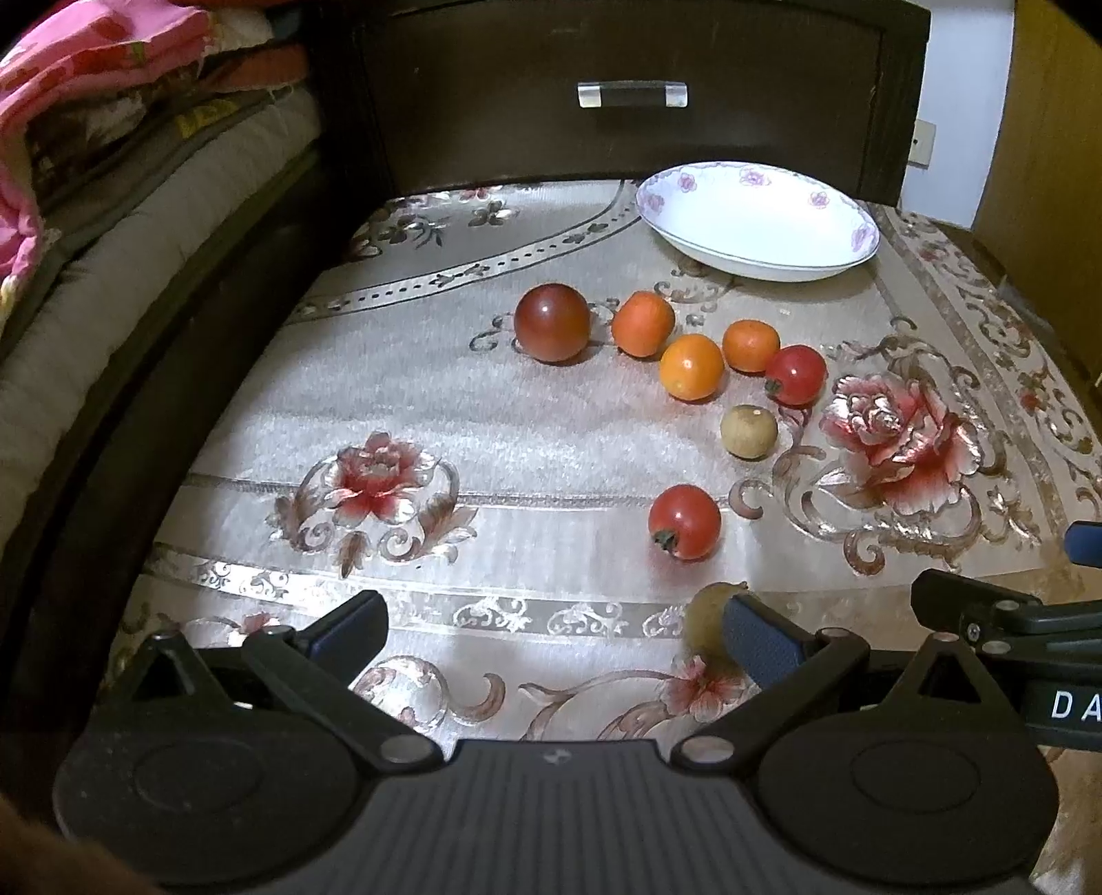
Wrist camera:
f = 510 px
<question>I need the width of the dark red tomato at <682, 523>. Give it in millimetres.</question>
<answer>28 millimetres</answer>
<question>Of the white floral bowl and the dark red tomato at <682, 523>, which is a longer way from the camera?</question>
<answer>The white floral bowl</answer>
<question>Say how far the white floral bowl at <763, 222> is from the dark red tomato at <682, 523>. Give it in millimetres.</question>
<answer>291 millimetres</answer>
